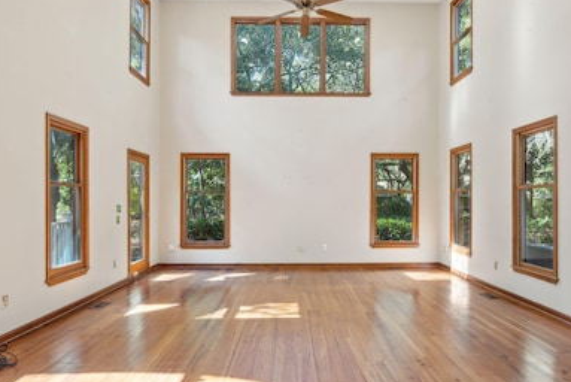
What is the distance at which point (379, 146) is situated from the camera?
8.43m

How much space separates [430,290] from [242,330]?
309 centimetres

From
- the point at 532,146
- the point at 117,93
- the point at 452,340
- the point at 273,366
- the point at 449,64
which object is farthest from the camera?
the point at 449,64

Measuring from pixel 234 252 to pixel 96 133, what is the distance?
353cm

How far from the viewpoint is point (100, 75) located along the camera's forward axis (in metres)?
5.85

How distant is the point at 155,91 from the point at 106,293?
3821 mm

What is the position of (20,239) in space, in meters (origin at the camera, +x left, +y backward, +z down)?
(2.33, -4.12, 0.43)

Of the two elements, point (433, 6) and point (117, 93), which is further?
point (433, 6)

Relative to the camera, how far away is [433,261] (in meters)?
8.37

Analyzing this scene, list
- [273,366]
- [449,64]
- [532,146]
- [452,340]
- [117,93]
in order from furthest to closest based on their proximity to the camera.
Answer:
[449,64], [117,93], [532,146], [452,340], [273,366]

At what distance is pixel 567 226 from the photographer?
4447 millimetres

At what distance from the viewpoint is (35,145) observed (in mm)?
4389

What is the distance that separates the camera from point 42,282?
449 centimetres

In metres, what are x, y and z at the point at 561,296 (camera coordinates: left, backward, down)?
(-2.79, -4.49, 1.06)

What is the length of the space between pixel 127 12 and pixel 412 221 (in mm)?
5840

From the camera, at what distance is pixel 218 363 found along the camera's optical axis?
132 inches

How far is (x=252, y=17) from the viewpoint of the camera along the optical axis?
27.9ft

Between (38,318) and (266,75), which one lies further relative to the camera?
(266,75)

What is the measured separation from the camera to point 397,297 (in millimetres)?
5721

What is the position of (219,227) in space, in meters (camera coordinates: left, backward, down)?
(1.19, -8.46, 0.68)

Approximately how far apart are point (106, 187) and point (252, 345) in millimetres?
3289

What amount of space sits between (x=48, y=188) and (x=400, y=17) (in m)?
6.76
